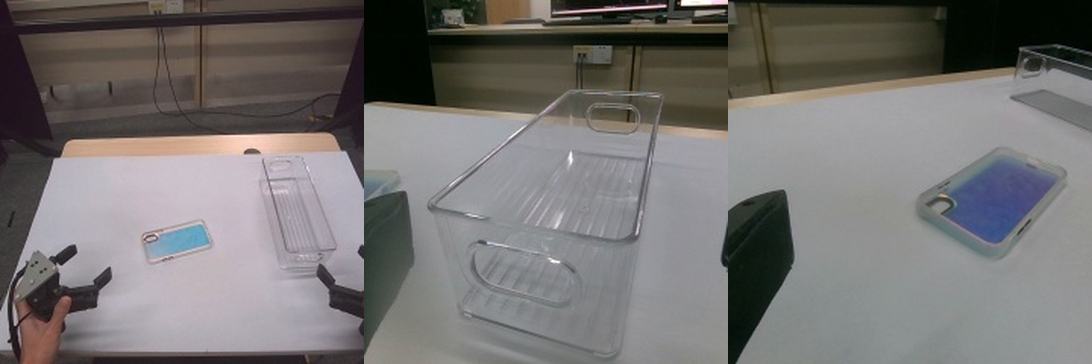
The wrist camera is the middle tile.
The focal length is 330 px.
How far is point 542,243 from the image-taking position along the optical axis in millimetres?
141

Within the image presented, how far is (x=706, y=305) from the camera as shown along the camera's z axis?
7.64 inches

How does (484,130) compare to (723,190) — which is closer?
(723,190)

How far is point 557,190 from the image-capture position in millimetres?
314

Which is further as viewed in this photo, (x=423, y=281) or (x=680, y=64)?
(x=680, y=64)

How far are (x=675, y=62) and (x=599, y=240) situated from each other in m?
1.468

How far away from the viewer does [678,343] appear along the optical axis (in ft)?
0.568

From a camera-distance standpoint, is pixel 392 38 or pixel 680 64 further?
pixel 680 64

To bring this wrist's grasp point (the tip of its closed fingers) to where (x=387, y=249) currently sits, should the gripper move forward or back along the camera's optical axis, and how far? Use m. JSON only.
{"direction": "back", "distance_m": 0.037}

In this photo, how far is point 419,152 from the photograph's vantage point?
0.412 m

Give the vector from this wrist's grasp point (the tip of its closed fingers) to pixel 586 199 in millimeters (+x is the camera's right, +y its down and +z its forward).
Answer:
(30, 9, 186)

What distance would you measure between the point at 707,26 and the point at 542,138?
4.061ft

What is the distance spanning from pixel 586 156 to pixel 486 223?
0.244 metres

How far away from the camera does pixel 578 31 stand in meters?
1.391

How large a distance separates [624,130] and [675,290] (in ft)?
0.651

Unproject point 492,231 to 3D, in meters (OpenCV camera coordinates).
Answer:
(-0.025, 0.022, 0.149)

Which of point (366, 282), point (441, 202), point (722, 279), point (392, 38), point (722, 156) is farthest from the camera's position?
point (392, 38)

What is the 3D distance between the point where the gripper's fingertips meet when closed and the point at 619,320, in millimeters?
75

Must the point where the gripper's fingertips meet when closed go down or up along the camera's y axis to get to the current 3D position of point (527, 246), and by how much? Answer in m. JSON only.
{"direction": "down", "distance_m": 0.022}

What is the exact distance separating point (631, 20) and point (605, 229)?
5.337ft

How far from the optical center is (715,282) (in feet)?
0.687

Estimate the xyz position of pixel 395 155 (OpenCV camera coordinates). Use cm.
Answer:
(-18.9, -3.3, 40.5)

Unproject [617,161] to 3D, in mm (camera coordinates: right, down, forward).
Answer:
(78, -22, 363)

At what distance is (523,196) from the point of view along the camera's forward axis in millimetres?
270

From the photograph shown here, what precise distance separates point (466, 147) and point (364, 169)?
4.75 inches

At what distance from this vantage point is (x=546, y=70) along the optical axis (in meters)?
1.563

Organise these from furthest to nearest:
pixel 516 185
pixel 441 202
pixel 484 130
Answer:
pixel 484 130, pixel 516 185, pixel 441 202
